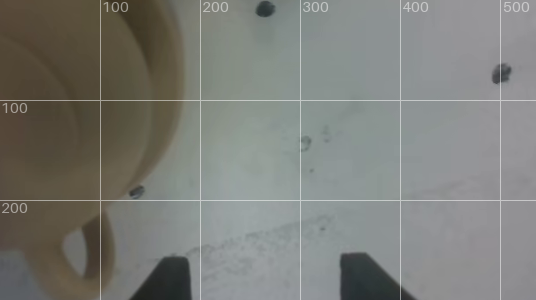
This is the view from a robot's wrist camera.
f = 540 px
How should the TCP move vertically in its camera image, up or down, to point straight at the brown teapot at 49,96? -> up
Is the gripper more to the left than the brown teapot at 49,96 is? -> no
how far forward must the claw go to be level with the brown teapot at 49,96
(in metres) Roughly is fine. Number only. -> 0.03
